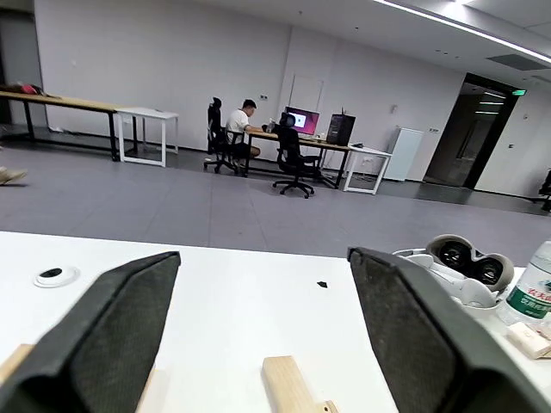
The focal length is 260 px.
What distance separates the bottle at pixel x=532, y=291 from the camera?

It's roughly 44.3cm from the lens.

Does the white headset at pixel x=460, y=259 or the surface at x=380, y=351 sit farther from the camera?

The white headset at pixel x=460, y=259 is the more distant one.

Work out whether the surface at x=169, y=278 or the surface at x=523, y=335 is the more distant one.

Looks like the surface at x=523, y=335.

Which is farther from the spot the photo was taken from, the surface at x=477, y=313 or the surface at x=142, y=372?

That would be the surface at x=477, y=313.

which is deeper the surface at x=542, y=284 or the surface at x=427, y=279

That's the surface at x=542, y=284.

